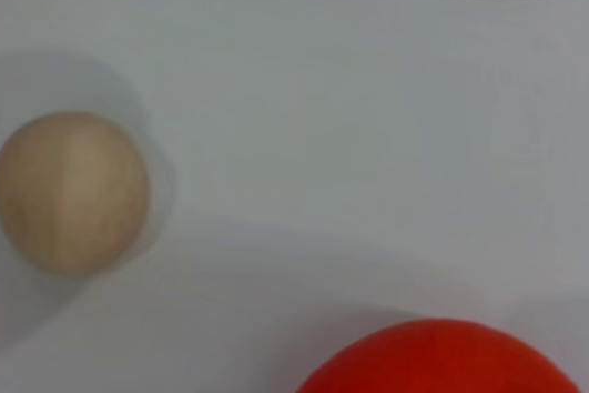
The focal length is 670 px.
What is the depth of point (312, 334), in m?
0.233
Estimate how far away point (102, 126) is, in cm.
24.3
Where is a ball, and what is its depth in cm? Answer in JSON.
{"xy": [71, 191], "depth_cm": 22.5}
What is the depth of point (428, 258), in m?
0.243
